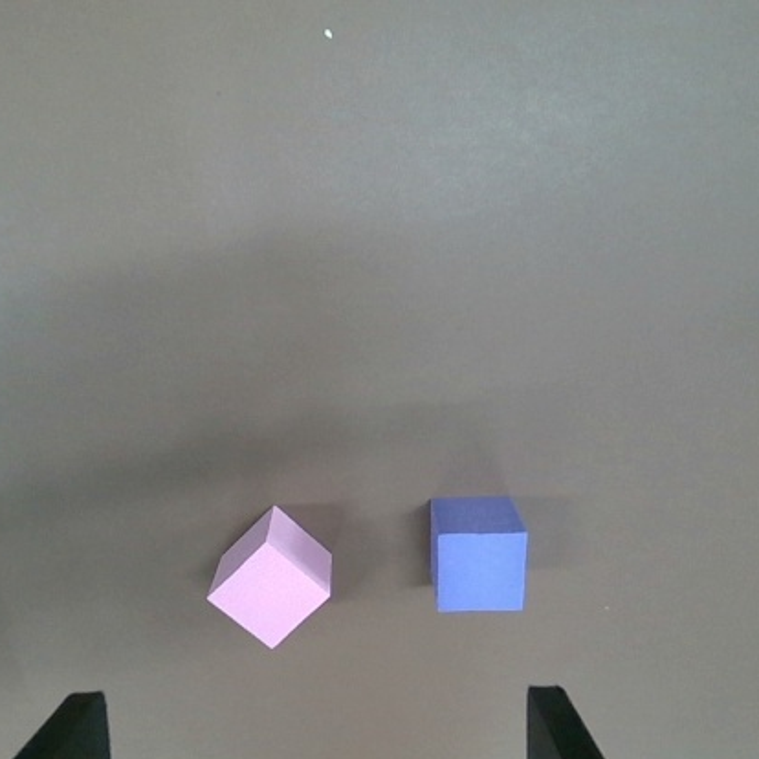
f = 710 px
1. How much lateral travel brings the tool tip in line with the pink block at <274, 572> in mm? Use a full sentence.
In the left-right direction, the pink block at <274, 572> is displaced from the claw by 47 millimetres to the left.
2. how far do I still have to push forward to be even with the pink block at <274, 572>
(Unit: mm) Use a full sentence.
The approach depth from the fingertips to the pink block at <274, 572> is about 307 millimetres.
